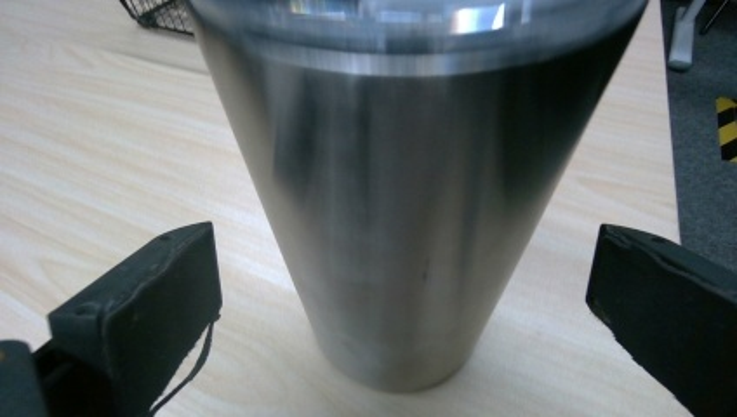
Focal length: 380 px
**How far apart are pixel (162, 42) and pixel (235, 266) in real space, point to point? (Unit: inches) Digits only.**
12.3

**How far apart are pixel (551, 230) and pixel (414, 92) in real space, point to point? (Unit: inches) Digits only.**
7.9

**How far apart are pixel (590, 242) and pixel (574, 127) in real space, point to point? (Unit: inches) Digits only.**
6.7

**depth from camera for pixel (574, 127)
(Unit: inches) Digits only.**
3.2

